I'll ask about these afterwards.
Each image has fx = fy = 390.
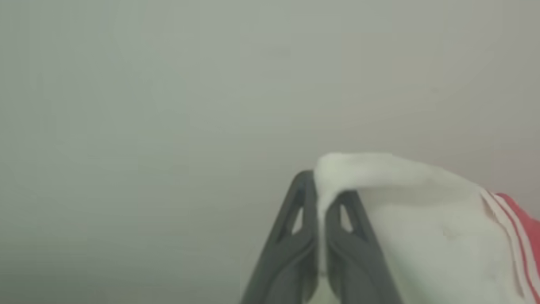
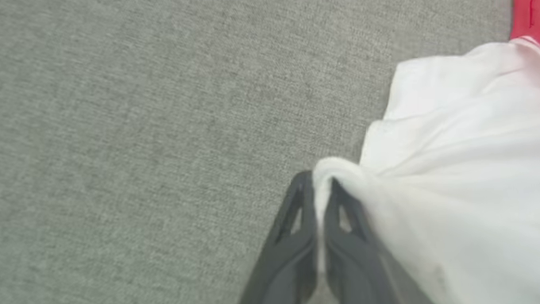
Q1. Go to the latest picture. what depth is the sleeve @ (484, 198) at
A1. 5.4 inches

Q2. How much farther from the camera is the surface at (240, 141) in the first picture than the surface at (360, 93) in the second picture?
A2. 6.8 inches

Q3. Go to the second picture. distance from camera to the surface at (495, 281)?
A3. 5.0 inches

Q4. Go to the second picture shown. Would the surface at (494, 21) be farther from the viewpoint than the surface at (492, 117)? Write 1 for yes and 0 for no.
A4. 1

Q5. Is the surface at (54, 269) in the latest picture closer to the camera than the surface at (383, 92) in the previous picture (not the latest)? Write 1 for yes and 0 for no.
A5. 1

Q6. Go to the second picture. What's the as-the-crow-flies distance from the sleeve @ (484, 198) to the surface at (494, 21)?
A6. 4.1 inches

